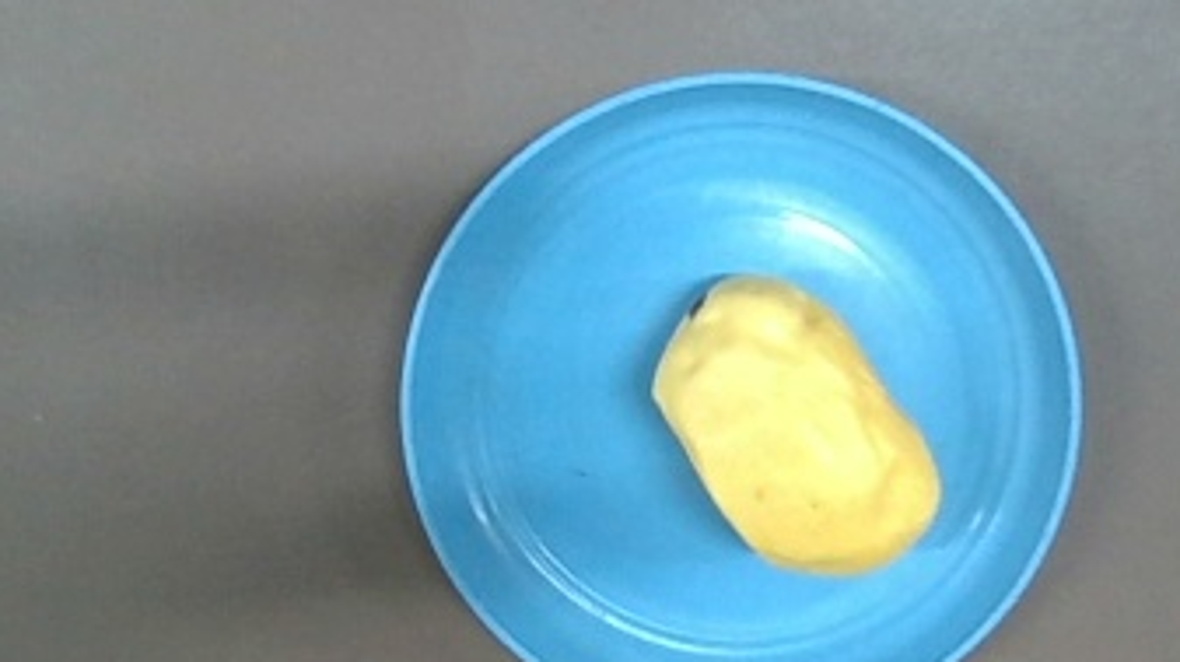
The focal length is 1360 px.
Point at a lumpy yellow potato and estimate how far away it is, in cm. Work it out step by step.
Location: (803, 450)
Endpoints: (704, 302), (883, 561)
Size in pixels = √((883 − 704)² + (561 − 302)²) = 315 px
Physical size ≈ 8.7 cm
Distance from the camera = focal length × physical size / size in pixels = 1360 × 8.7 / 315 = 37.6 cm
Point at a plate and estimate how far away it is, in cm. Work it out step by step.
Location: (575, 530)
Endpoints: (404, 404), (1080, 404)
Size in pixels = 1080 − 404 = 676 px
Physical size ≈ 19.5 cm
Distance from the camera = focal length × physical size / size in pixels = 1360 × 19.5 / 676 = 39.2 cm
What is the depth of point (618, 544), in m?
0.416
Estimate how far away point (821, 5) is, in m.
0.390
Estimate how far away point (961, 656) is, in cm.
40.4
